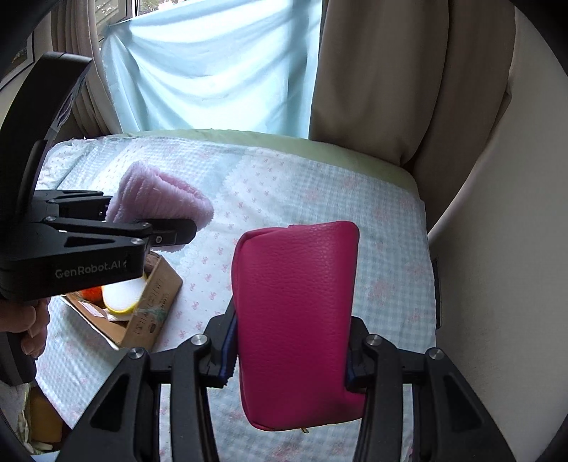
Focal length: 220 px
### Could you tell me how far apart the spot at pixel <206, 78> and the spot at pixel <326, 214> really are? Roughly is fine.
The distance is about 33 inches.

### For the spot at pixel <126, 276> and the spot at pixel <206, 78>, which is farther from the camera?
Looks like the spot at pixel <206, 78>.

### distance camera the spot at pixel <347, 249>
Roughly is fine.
The camera is 4 inches from the spot at pixel <347, 249>.

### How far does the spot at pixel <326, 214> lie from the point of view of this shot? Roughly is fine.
Looks like 19 inches.

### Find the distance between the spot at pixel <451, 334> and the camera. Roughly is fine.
17 inches or so.

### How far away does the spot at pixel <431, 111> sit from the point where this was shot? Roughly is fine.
17 inches, roughly.

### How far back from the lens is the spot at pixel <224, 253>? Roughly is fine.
Roughly 17 inches from the viewpoint.

